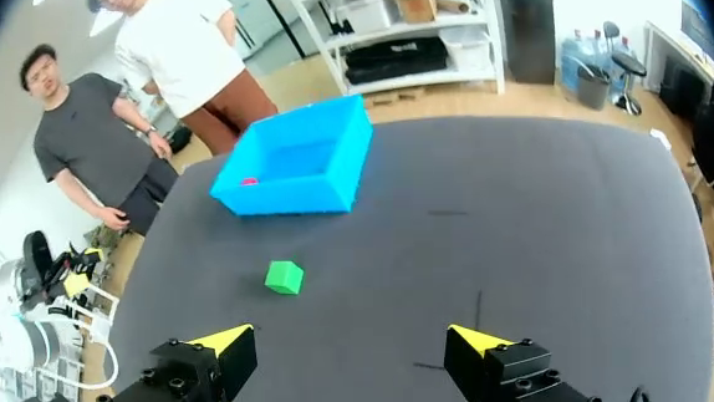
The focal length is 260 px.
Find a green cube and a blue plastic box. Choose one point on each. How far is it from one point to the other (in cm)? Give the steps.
Green cube: at (286, 278), depth ≈ 28.4 cm
Blue plastic box: at (296, 161), depth ≈ 42.8 cm
Gap in the image plane ≈ 17.9 cm
Depth gap = 42.8 - 28.4 = 14.4 cm
Straight-line distance = sqrt(gap in the image plane^2 + depth gap^2) = sqrt(17.9^2 + 14.4^2) = 23.0 cm
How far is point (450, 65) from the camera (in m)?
1.40
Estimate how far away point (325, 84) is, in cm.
204.1
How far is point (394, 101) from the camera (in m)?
1.63
